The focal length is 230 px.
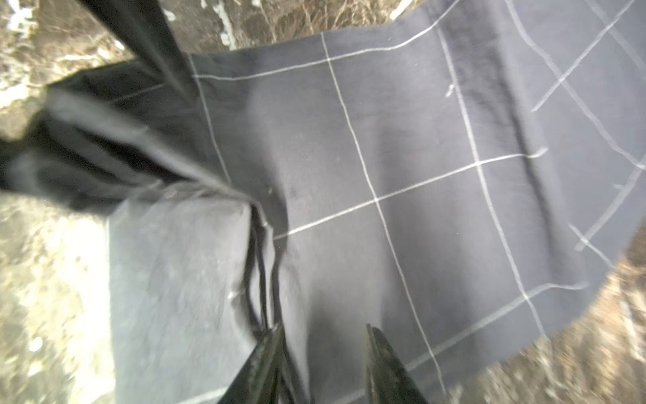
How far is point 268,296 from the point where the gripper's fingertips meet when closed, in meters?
0.051

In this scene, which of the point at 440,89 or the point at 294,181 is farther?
the point at 440,89

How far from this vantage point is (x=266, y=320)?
135mm

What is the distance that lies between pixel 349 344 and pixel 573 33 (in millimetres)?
318

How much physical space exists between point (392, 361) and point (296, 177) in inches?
4.14

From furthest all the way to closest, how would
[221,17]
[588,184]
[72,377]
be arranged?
[588,184], [221,17], [72,377]

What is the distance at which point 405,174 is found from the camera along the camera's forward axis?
0.159 m

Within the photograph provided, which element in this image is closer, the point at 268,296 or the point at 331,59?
the point at 268,296

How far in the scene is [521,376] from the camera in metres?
0.160

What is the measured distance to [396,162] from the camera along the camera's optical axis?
15.9cm

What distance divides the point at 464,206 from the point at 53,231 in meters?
0.257

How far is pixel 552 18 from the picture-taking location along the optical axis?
0.667 ft

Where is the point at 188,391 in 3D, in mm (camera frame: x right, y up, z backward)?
(-73, -95, -124)

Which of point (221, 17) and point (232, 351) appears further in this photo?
point (221, 17)

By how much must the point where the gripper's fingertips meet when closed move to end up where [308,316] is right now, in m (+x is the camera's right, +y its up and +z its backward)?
(-0.008, -0.014, -0.047)

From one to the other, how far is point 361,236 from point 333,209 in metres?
0.025

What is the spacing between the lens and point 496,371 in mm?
158

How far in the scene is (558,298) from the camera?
0.171 metres

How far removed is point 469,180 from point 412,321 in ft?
0.337

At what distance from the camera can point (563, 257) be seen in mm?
173

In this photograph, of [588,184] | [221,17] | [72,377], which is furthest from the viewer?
[588,184]

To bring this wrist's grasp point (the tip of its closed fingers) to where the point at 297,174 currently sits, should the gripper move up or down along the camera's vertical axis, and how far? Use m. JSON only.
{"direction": "up", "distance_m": 0.070}

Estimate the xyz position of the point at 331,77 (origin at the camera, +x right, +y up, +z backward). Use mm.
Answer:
(8, 86, -163)

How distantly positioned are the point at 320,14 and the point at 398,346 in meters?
0.229

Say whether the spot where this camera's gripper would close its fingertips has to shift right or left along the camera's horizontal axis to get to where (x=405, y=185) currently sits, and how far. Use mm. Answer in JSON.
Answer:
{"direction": "right", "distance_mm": 59}

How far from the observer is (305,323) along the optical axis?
0.141 metres

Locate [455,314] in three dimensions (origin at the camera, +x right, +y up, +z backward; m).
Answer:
(0.094, -0.070, -0.157)
